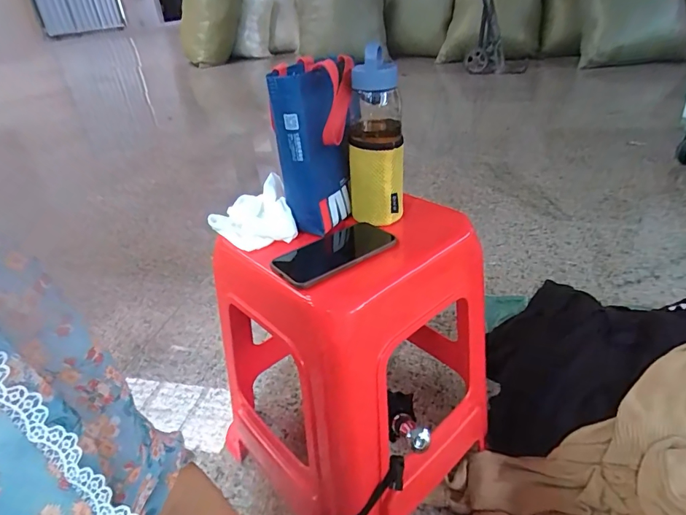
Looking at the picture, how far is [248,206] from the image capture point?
601 millimetres

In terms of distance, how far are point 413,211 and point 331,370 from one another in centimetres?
26.3

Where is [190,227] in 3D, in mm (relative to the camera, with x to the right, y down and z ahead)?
(-578, -112, 1618)

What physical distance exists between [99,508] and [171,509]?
4.77 inches

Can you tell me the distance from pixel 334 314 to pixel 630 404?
54.5 cm

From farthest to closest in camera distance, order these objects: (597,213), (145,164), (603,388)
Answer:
(145,164) > (597,213) > (603,388)

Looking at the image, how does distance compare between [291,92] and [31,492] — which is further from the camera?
[291,92]

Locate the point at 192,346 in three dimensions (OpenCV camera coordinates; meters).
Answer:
(-0.396, 0.233, 1.125)

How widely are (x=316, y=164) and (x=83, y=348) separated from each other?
38.5 centimetres

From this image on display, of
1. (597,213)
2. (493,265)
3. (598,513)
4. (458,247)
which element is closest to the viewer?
(458,247)

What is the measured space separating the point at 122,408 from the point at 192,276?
1163 millimetres

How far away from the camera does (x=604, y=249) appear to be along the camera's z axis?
51.21 inches

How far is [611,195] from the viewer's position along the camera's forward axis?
1.511 m

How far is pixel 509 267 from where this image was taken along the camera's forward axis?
1299 mm

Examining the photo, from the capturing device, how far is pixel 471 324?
0.664 meters

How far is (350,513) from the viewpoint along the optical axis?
1.990ft

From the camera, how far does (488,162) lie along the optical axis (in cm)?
194.0

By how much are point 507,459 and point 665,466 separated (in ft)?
0.773

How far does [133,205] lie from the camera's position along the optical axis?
1784 mm

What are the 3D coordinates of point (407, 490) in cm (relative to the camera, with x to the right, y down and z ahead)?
(9.6, 34.5, 63.3)

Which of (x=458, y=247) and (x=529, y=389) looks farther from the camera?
(x=529, y=389)

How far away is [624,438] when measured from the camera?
0.679m

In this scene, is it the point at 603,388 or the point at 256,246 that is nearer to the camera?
the point at 256,246
